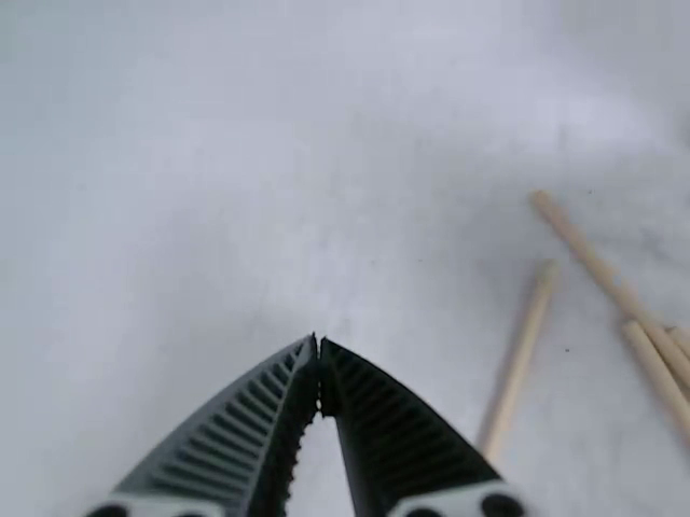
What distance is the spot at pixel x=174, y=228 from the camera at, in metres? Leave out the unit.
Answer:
0.209
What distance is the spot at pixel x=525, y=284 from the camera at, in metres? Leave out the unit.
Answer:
0.173
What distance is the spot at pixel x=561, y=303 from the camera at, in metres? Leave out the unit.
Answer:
0.168
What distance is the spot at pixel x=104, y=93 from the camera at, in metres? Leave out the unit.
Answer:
0.250
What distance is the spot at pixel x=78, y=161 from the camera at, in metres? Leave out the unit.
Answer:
0.235
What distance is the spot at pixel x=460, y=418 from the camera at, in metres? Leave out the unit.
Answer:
0.160
